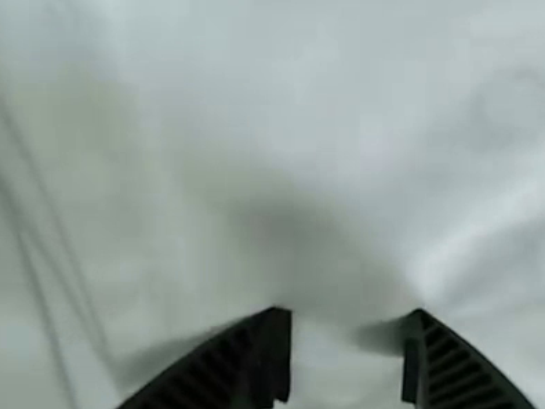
range to the spot at (353, 71): 12.0 cm
the spot at (414, 286) depth estimate: 13.6 cm
d(the spot at (200, 206), the spot at (247, 245)): 1.3 cm
depth of the spot at (160, 53): 11.9 cm
3D dist the spot at (353, 71) to the spot at (413, 249): 4.0 cm
the spot at (247, 245) observed depth: 13.4 cm
